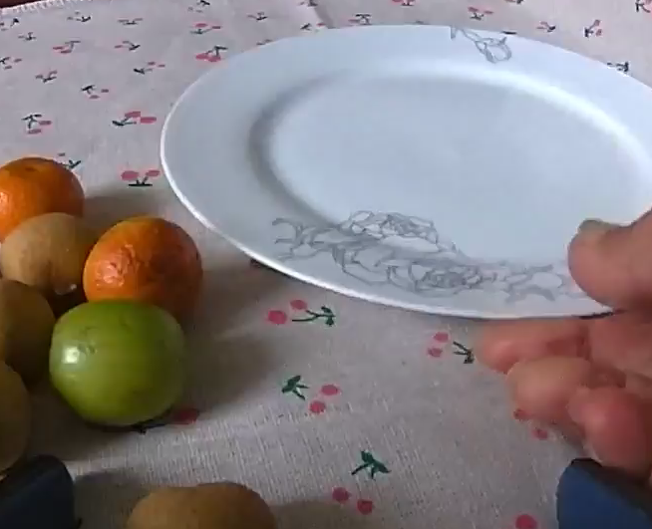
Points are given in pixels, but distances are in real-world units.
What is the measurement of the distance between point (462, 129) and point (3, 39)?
24.8 cm

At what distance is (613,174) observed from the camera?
9.51 inches

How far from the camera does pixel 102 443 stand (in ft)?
0.523

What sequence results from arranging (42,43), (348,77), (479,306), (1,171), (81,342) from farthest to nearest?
(42,43)
(348,77)
(1,171)
(479,306)
(81,342)

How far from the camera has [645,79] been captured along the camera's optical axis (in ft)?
1.051

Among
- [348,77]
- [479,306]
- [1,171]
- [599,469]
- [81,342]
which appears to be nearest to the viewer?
[599,469]

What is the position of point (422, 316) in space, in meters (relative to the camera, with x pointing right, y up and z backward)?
(0.026, -0.014, -0.196)

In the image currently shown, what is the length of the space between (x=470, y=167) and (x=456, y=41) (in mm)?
83

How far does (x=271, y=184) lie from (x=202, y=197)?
2.8 cm

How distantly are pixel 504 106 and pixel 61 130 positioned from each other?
176mm

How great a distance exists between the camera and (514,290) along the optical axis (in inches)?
7.52

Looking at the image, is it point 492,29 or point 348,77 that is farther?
point 492,29

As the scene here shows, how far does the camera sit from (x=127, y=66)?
0.325 metres

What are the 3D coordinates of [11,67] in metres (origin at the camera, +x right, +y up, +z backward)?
(-0.151, 0.097, -0.328)

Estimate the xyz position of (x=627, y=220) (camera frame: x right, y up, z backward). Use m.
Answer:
(0.098, 0.015, -0.228)

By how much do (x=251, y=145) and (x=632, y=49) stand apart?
0.655 feet

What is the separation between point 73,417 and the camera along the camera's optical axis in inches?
6.47

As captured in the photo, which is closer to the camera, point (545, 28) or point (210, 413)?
point (210, 413)

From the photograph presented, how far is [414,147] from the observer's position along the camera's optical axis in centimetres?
25.9

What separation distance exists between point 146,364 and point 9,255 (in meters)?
0.065

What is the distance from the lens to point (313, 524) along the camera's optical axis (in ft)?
0.474

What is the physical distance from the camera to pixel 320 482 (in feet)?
0.501
